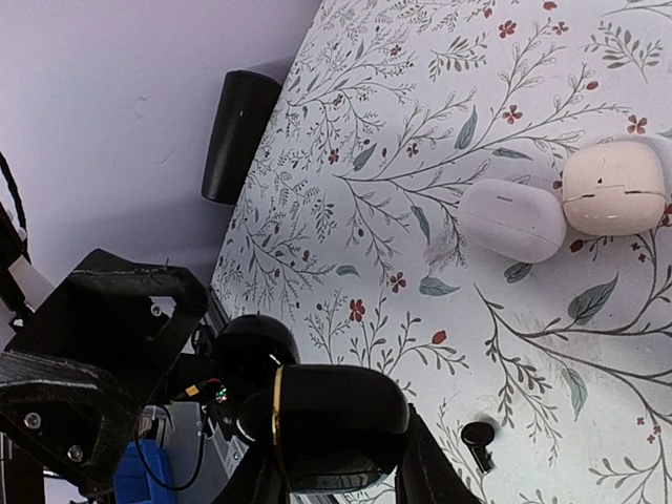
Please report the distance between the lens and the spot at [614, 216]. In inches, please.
5.0 inches.

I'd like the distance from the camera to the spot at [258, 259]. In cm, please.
44.3 centimeters.

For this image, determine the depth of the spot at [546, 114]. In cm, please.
18.1 centimeters.

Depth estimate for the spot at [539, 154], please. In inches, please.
7.2 inches.

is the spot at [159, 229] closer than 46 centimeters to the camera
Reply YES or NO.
NO.

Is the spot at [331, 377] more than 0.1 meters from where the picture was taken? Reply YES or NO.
NO.

